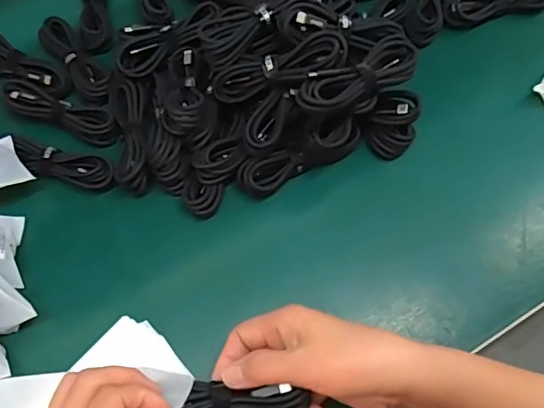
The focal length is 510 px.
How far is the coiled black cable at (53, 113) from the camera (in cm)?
46.3
